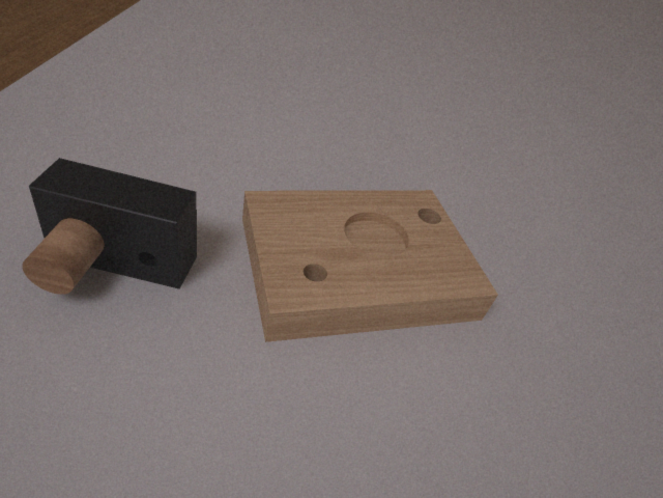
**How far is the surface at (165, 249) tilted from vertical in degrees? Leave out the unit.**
0

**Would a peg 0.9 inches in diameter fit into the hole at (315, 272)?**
Nope.

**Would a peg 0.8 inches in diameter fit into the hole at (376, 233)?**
Yep.

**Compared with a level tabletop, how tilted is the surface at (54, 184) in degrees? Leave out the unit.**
0

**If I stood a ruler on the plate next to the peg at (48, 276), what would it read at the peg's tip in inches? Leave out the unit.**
1.0

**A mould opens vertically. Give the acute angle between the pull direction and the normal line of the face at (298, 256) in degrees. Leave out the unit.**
0

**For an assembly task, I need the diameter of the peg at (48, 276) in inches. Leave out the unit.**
0.8

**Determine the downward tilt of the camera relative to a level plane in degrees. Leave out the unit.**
42

